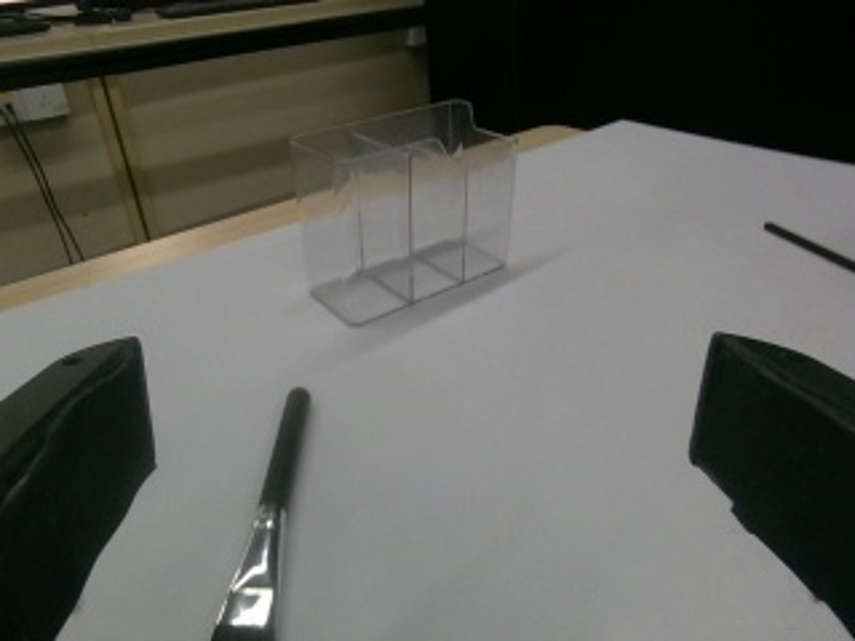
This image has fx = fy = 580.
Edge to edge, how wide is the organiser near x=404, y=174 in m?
0.132 metres
